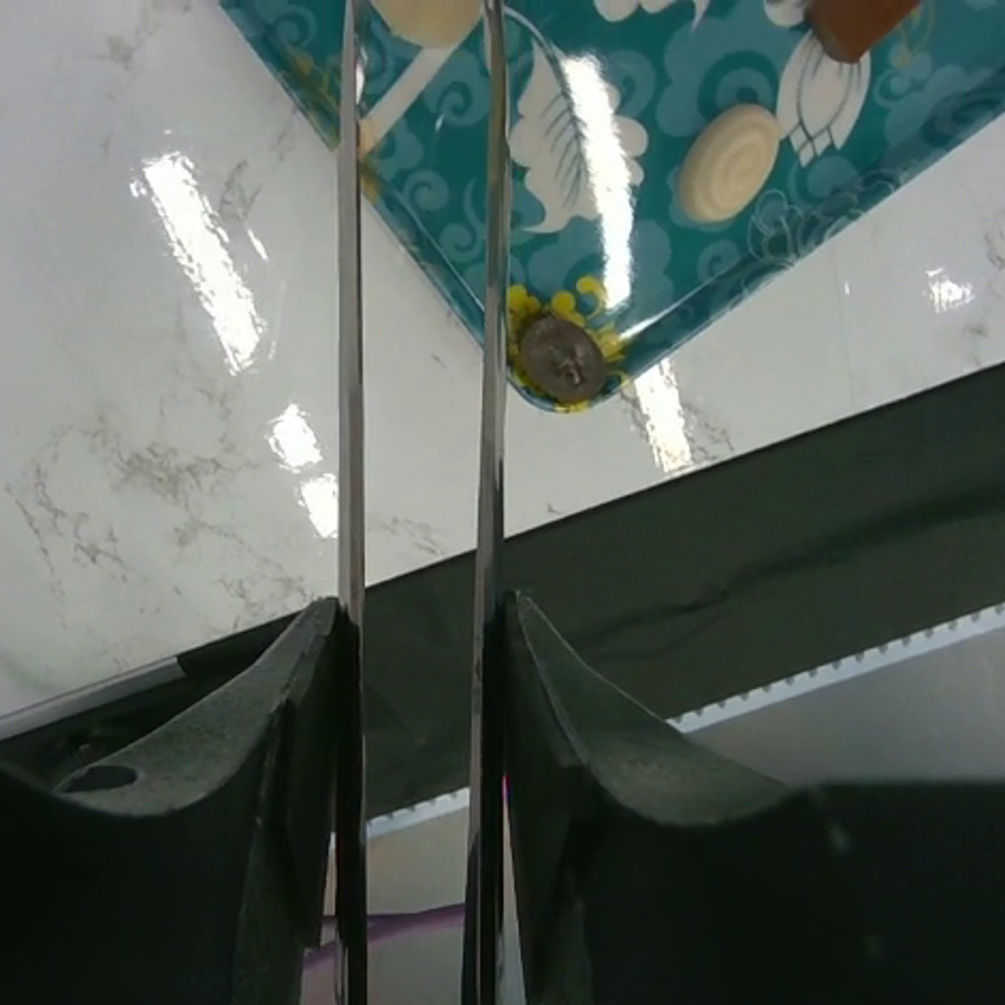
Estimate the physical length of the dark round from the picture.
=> 3.5 cm
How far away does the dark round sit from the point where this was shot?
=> 28.8 cm
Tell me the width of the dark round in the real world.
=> 2.4 cm
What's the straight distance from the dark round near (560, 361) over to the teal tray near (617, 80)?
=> 9.1 cm
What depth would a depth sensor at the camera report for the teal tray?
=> 26.6 cm
